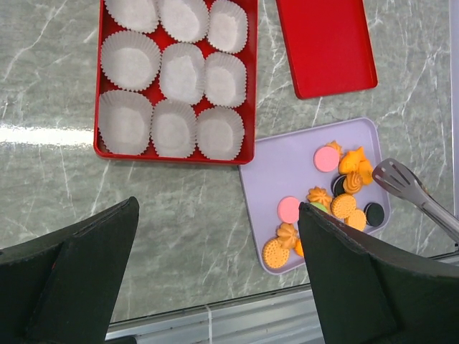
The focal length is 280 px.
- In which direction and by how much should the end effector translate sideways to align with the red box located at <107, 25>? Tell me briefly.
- Looks like 152 millimetres left.
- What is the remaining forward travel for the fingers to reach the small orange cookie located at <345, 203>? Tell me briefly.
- 197 millimetres or so.
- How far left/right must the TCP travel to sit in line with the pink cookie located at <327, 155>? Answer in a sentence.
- It comes to 176 millimetres right.
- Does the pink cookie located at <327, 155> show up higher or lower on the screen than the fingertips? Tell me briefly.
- In the photo, the pink cookie located at <327, 155> appears higher than the fingertips.
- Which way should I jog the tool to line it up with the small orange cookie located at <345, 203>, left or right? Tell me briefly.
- Right, as far as I can tell.
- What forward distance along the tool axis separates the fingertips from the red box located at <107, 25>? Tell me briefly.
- 290 millimetres.
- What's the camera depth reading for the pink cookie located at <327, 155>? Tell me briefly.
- Looks like 491 millimetres.
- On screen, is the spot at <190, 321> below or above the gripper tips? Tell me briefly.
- In the photo, the spot at <190, 321> is below the gripper tips.
